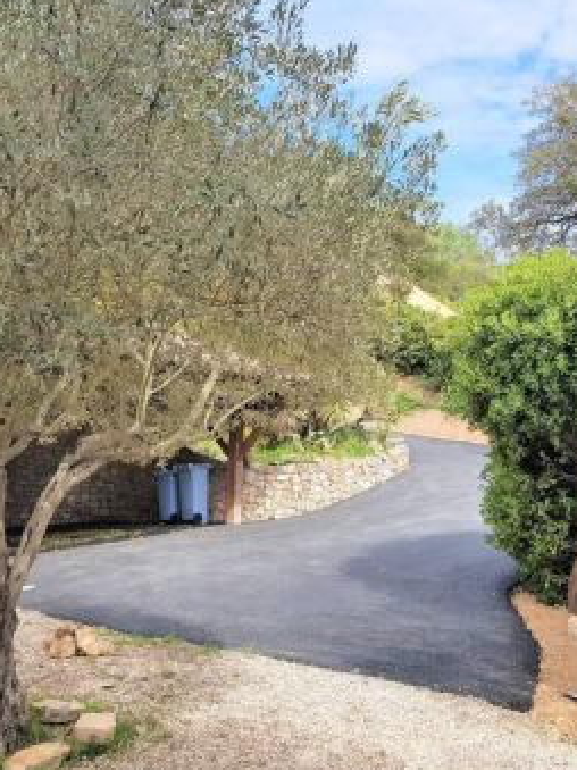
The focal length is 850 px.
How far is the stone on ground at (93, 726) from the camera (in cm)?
625.2
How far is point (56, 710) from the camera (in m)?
6.746
